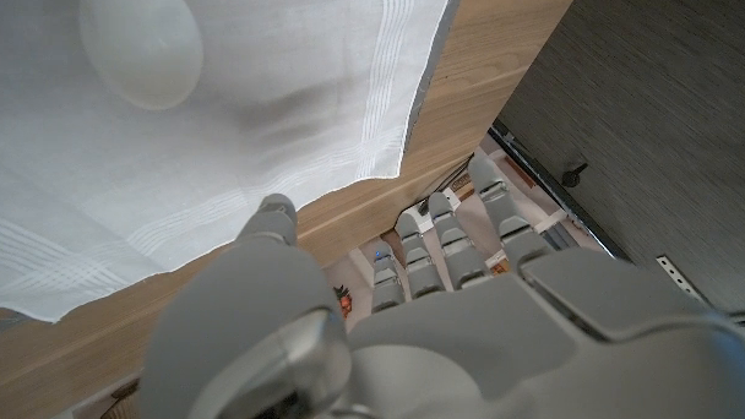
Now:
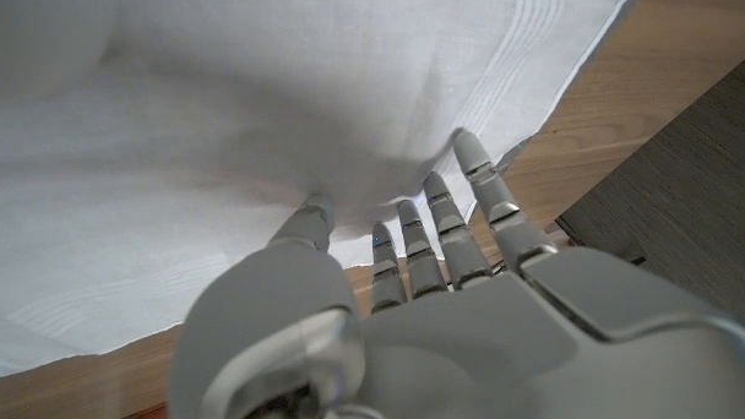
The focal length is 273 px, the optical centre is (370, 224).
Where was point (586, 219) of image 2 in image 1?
[535, 136]
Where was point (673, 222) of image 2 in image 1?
[607, 128]
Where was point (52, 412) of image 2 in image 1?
[138, 324]
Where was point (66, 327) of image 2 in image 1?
[155, 249]
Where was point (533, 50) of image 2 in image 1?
[407, 34]
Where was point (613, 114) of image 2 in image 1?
[486, 57]
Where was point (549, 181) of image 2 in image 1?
[458, 111]
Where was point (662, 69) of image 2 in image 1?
[508, 23]
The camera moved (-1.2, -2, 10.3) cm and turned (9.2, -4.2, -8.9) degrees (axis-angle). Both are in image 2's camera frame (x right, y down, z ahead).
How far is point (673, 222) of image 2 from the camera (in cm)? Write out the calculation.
Match in image 1: (607, 128)
Lens distortion: small, but non-square pixels can throw off triangulation
Estimated depth ≈ 112.4 cm
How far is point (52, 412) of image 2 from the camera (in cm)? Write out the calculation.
Match in image 1: (138, 324)
Lens distortion: small, but non-square pixels can throw off triangulation
Estimated depth ≈ 21.7 cm
